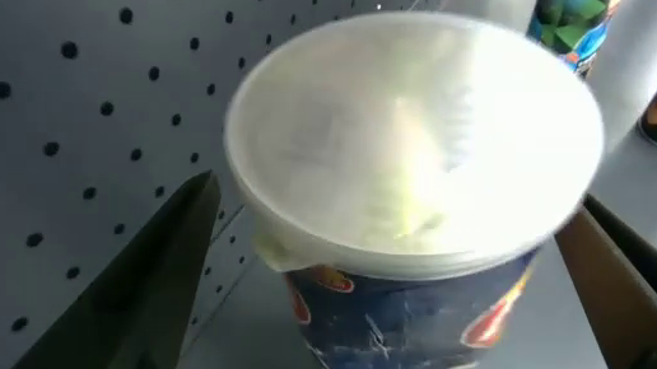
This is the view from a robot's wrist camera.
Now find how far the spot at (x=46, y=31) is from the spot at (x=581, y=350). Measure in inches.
12 inches
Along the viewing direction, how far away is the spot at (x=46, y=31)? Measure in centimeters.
16 centimeters
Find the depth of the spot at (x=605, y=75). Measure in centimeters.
43 centimeters
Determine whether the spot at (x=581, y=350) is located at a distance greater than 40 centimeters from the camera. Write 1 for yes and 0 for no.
0
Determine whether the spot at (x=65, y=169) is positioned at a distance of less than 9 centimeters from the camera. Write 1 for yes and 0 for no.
0
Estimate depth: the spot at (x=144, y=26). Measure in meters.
0.19 meters
